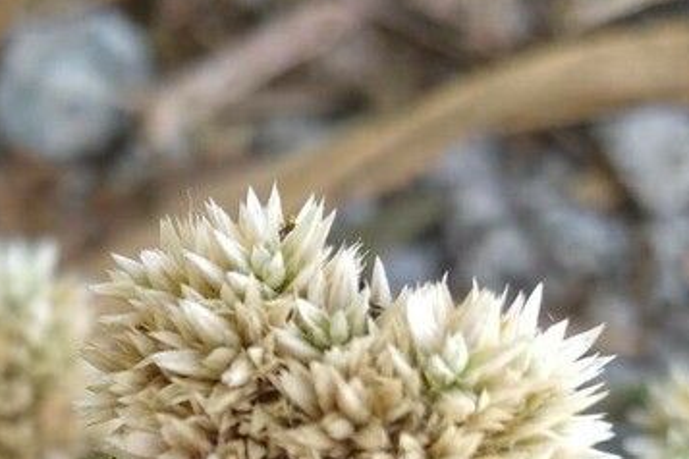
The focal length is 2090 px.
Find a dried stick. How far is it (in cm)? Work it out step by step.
Pixel: (246, 66)
Edge pixels: (143, 126), (350, 6)
Span in pixels = sqrt((350 - 143)^2 + (126 - 6)^2) = 239 px
True span: about 2.6 cm
Distance from the camera = focal length * true span / span in pixels = 2090 * 2.6 / 239 = 22.7 cm
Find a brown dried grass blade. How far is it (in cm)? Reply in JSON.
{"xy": [495, 107], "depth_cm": 22.0}
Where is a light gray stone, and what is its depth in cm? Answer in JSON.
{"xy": [68, 85], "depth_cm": 23.0}
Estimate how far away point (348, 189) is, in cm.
22.2
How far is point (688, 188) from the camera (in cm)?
22.3
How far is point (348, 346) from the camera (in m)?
0.144
